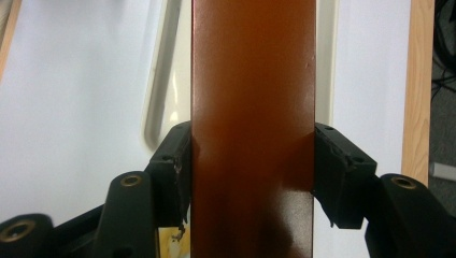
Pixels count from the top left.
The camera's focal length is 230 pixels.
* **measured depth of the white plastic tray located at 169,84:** 26.4 cm
